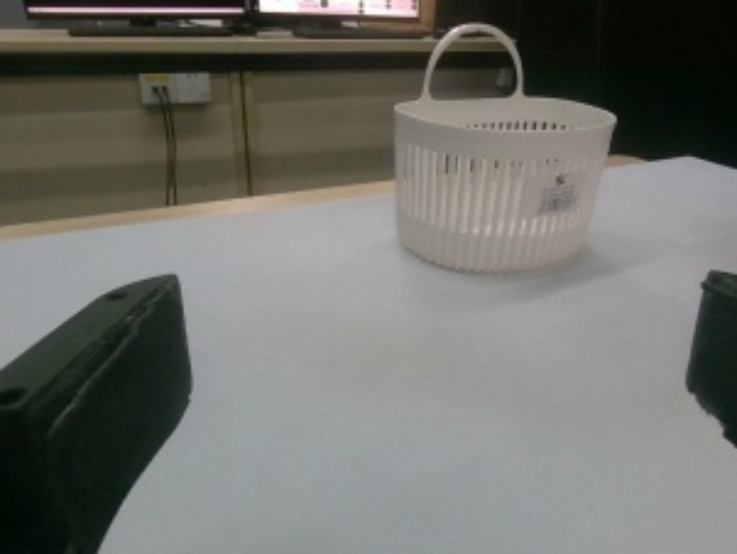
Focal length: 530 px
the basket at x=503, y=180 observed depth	331 mm
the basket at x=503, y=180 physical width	143 mm
